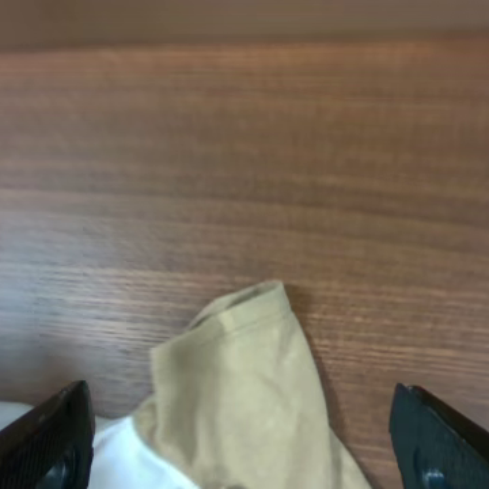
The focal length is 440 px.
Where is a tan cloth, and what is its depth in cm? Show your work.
Pixel: (231, 419)
Opposite edges: (157, 450), (318, 382)
Span in pixels = √((318 - 157)² + (450 - 382)²) = 175 px
True span ≈ 8.2 cm
Distance from the camera = focal length · true span / span in pixels = 440 · 8.2 / 175 = 20.6 cm
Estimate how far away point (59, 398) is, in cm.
8.1
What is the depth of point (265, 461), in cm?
19.5
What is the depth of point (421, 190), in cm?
21.9
